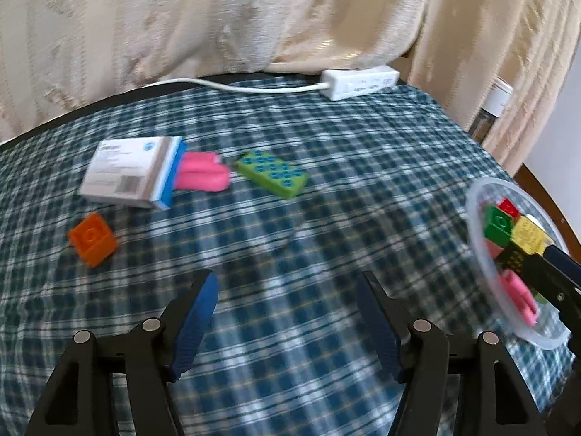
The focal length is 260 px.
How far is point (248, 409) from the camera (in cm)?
11.8
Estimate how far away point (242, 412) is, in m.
0.116
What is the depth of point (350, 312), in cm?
16.7
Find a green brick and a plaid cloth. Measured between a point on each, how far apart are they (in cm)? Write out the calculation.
Green brick: at (283, 179), depth ≈ 22.7 cm
Plaid cloth: at (285, 381), depth ≈ 13.3 cm
Difference across the image ≈ 13.4 cm
Depth difference = 22.7 - 13.3 = 9.4 cm
Straight-line distance = sqrt(difference across the image^2 + depth difference^2) = sqrt(13.4^2 + 9.4^2) = 16.4 cm
